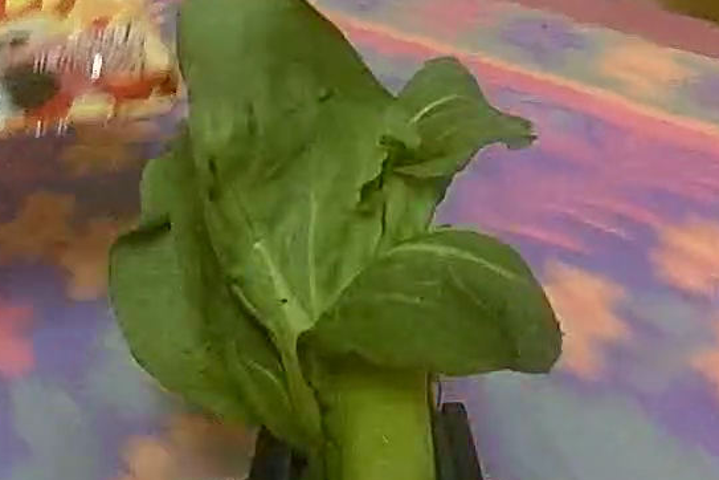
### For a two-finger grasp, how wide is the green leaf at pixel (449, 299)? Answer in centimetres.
Somewhere near 2.0 centimetres.

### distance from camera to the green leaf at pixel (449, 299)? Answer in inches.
4.0 inches or so.

